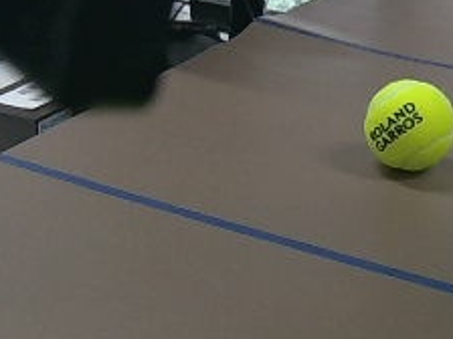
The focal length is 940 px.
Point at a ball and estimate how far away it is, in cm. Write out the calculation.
Pixel: (411, 114)
Edge pixels: (400, 167), (421, 81)
Span in the image = sqrt((421 - 400)^2 + (167 - 81)^2) = 89 px
True span ≈ 6.6 cm
Distance from the camera = focal length * true span / span in the image = 940 * 6.6 / 89 = 69.7 cm
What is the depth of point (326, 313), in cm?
54.2
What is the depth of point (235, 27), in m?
1.182
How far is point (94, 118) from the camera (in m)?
0.776
